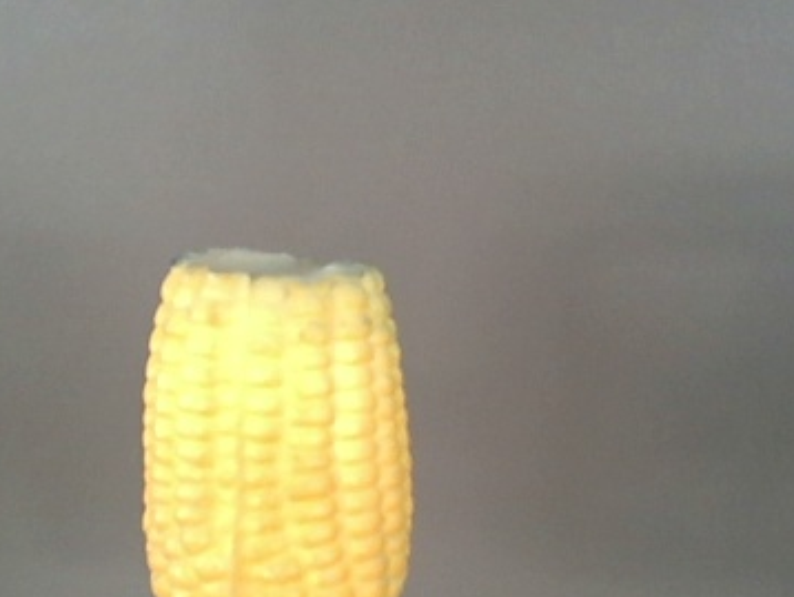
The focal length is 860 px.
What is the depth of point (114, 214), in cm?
38.8
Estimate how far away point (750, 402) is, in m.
0.40
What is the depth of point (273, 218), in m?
0.38
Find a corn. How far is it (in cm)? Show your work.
Position in the image: (278, 496)
Endpoints: (149, 568), (406, 568)
Apparent size = 406 − 149 = 257 px
Actual size ≈ 4.1 cm
Distance = focal length × actual size ÷ apparent size = 860 × 4.1 ÷ 257 = 13.7 cm
